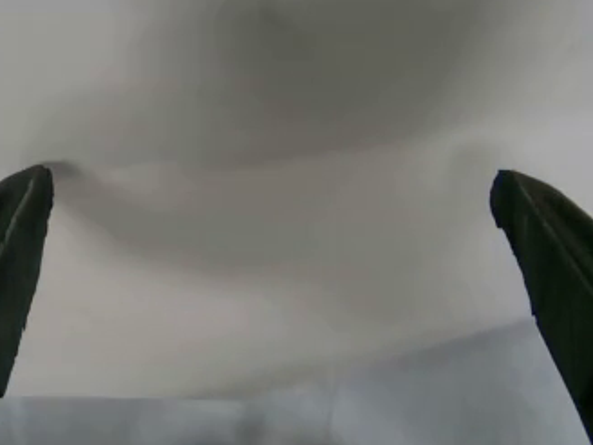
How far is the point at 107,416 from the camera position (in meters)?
0.835

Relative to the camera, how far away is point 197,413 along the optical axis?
79.0 centimetres

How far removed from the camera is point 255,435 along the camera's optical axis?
2.503 ft

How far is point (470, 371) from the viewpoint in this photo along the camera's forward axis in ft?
2.301

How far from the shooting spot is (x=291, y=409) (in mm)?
756

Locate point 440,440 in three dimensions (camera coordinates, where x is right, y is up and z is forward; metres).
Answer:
(0.160, -0.245, 0.697)

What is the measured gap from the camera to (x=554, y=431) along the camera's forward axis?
26.19 inches

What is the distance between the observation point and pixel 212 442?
2.555 feet

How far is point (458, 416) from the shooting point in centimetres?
69.7

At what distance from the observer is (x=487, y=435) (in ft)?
2.244
